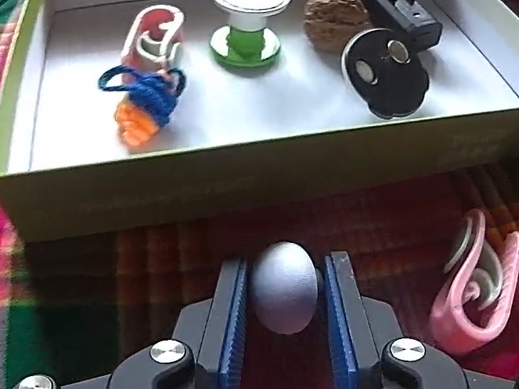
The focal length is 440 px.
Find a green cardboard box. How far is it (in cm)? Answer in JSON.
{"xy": [250, 147], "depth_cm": 12.3}
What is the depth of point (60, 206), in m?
0.12
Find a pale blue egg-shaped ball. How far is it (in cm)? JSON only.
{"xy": [282, 279], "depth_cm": 10.8}
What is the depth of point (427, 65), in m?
0.22
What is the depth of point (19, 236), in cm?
12.1
